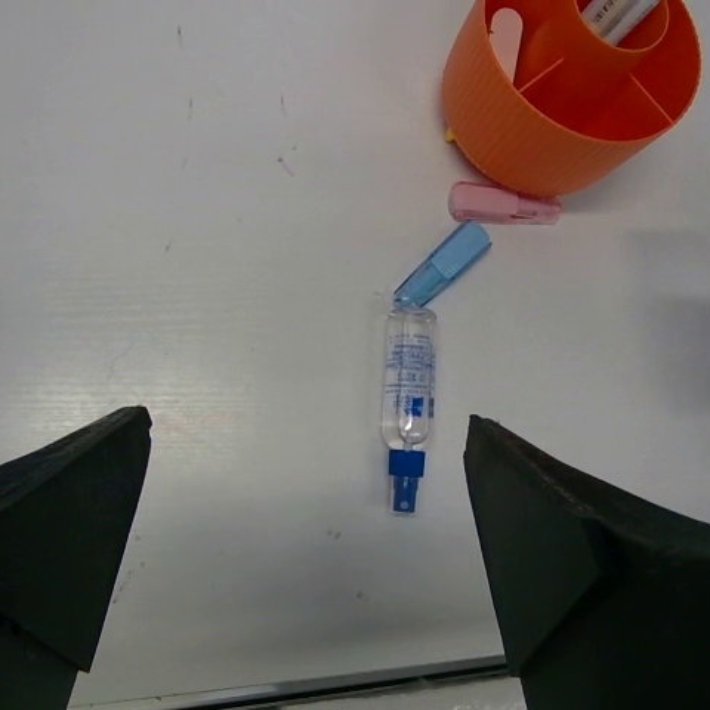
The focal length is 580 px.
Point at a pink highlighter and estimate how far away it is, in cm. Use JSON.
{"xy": [490, 203], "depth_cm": 41.3}
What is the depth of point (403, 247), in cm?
40.7
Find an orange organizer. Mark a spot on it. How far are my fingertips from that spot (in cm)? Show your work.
Where the fingertips would meet: pixel (303, 425), depth ≈ 14.9 cm
Orange organizer: pixel (587, 102), depth ≈ 37.3 cm
Ahead = object depth - fingertip depth = 37.3 - 14.9 = 22.4 cm
Right of the fingertips ≈ 17.5 cm
Down from the fingertips ≈ -18.3 cm
Straight-line distance = √(ahead² + right² + down²) = √(22.4² + 17.5² + (-18.3)²) = 33.8 cm
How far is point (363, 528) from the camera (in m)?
0.37
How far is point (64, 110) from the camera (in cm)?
38.2
